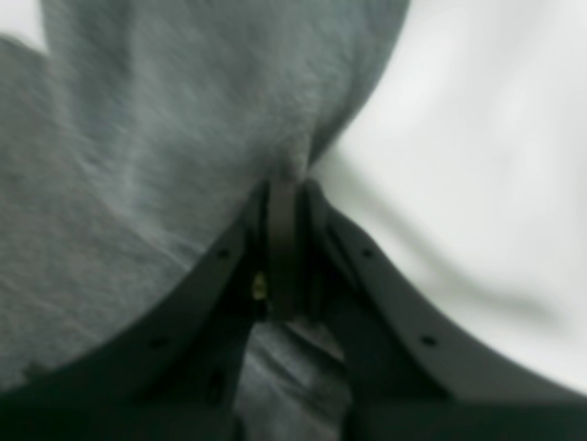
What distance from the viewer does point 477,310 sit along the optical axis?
0.107 meters

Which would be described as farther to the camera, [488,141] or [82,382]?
[488,141]

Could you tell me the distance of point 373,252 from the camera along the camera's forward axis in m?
0.084

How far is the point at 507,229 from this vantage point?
105 mm

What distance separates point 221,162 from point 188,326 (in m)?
0.079

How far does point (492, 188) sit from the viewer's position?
0.106 meters

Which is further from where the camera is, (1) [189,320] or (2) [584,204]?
(2) [584,204]

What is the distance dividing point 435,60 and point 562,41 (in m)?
0.036

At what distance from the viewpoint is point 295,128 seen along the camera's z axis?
4.44 inches

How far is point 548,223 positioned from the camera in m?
0.101

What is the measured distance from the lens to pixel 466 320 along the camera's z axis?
10.8 cm

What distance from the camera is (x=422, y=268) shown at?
11.3 cm

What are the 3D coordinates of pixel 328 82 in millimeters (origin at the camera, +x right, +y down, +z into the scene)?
(12, -45, 111)

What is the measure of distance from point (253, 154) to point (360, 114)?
40 millimetres

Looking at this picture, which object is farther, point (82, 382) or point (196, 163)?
point (196, 163)

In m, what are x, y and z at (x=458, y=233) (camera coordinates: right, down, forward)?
(0.054, 0.004, 0.109)

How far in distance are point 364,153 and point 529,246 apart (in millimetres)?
60

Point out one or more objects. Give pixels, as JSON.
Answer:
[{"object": "T-shirt", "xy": [88, 184]}]
